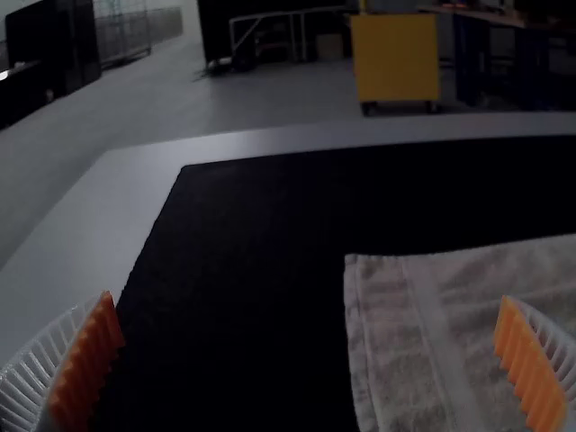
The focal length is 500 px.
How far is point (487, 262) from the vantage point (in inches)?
19.97

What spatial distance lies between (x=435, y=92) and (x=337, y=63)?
288.9cm

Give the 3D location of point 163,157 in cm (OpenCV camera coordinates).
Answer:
(-29.8, -13.8, 96.3)

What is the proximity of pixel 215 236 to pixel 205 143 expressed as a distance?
44.8cm

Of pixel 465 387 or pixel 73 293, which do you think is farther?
pixel 73 293

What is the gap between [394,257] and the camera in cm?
53.3

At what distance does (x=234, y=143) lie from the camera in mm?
985

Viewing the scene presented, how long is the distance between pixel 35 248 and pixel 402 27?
11.462 feet

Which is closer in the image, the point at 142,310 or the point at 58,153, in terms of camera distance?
the point at 142,310

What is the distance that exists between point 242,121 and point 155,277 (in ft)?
12.345

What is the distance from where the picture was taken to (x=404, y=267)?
0.515 metres

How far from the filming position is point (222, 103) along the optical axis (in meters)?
4.827

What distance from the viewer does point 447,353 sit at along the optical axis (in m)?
0.387

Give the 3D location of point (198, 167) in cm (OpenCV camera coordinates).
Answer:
(-19.9, -10.2, 86.4)

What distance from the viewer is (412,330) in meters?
0.420

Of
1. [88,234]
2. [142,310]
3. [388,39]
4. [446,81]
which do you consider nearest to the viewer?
[142,310]

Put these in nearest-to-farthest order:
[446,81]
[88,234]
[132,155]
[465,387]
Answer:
[465,387], [88,234], [132,155], [446,81]

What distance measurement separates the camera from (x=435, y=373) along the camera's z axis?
14.49 inches

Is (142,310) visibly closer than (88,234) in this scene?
Yes

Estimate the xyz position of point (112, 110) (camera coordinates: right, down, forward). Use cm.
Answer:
(-233.6, -135.8, 532.2)

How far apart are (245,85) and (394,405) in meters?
5.538

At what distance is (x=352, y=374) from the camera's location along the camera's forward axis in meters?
0.379

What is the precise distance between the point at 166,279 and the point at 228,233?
0.116 meters
